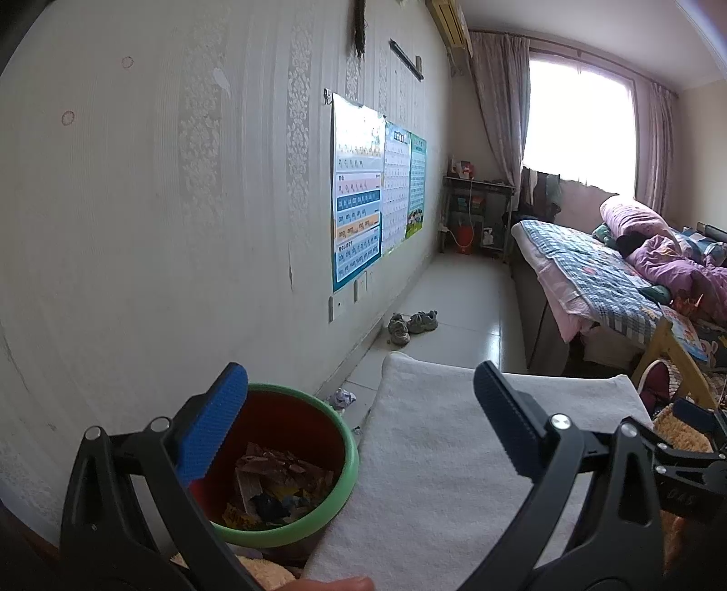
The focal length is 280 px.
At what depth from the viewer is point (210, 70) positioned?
0.991ft

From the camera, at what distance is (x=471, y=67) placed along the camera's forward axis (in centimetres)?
206.9

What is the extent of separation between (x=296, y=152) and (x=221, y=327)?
40.4 centimetres

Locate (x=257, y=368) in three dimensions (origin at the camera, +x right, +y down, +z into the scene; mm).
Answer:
(-239, 187, 589)

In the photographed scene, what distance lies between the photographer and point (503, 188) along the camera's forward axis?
2.395 meters

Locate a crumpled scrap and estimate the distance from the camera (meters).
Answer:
(341,398), 0.933 meters

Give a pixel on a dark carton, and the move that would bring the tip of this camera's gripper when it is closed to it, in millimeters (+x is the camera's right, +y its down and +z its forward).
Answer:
(277, 486), offset (-138, 293, 226)

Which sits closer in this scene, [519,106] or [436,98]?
[436,98]

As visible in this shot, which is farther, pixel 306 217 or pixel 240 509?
pixel 306 217

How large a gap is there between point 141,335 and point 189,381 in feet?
0.452

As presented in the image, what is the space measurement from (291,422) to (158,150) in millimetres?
453

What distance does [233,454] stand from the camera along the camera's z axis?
1.219ft

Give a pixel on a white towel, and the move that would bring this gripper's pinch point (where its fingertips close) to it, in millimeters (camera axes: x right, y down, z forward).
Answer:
(435, 473), offset (91, 195, 148)

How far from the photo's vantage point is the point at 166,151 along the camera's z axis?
295mm

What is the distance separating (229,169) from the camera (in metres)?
0.416

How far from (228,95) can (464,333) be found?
137.2 cm

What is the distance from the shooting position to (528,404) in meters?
0.074

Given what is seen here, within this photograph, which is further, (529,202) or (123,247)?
(529,202)

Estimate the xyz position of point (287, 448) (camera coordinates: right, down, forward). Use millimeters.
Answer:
(-125, 273, 401)

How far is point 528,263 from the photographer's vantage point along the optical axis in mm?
1479
